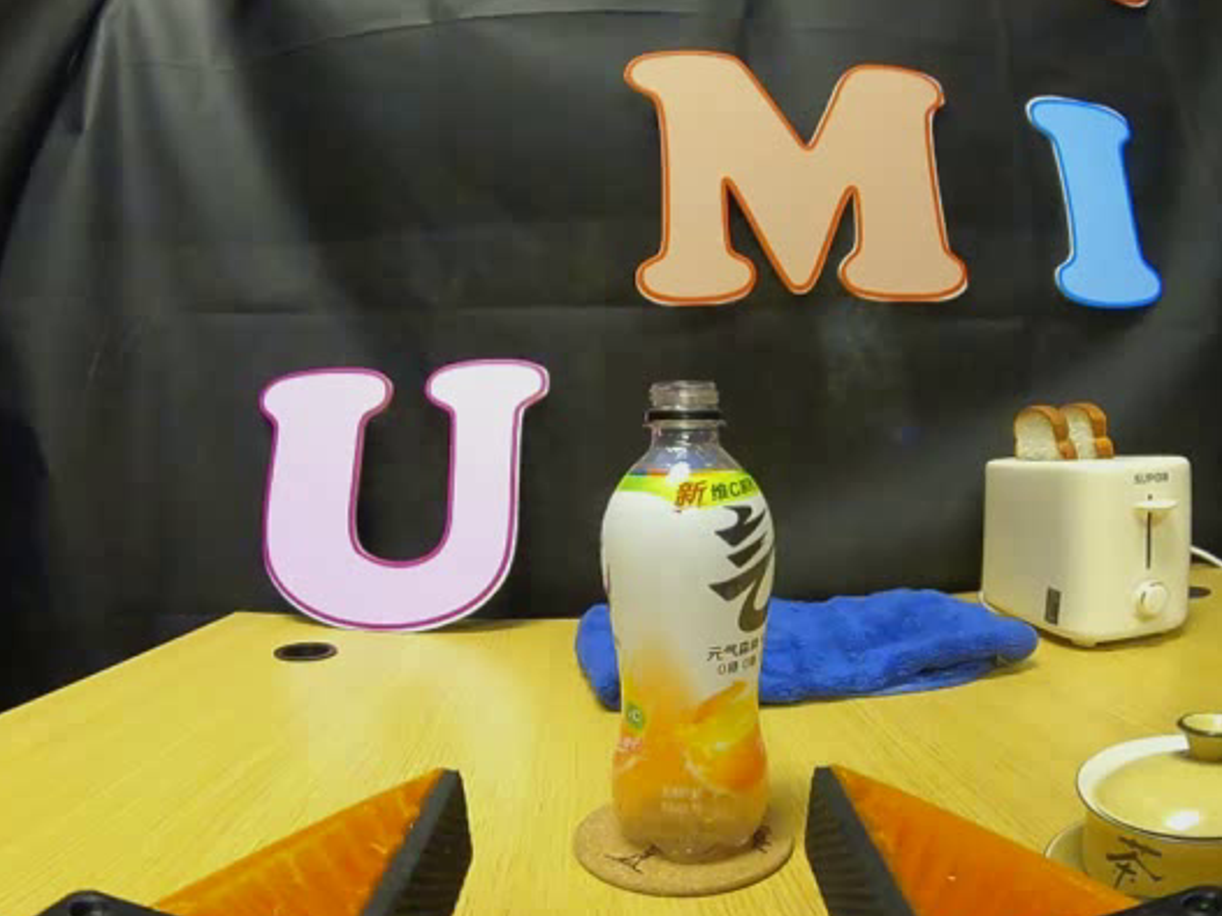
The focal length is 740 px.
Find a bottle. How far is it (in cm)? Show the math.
Pixel: (689, 534)
Endpoints: (611, 620), (764, 620)
Apparent size = 764 − 611 = 153 px
Physical size ≈ 5.1 cm
Depth = focal length × physical size / apparent size = 740 × 5.1 / 153 = 24.7 cm
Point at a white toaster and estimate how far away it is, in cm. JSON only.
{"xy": [1079, 518], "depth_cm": 48.6}
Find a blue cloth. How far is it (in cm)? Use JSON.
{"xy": [905, 638], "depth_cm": 47.8}
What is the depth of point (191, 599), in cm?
68.0
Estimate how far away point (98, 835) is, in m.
0.223
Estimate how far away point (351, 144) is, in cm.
66.7
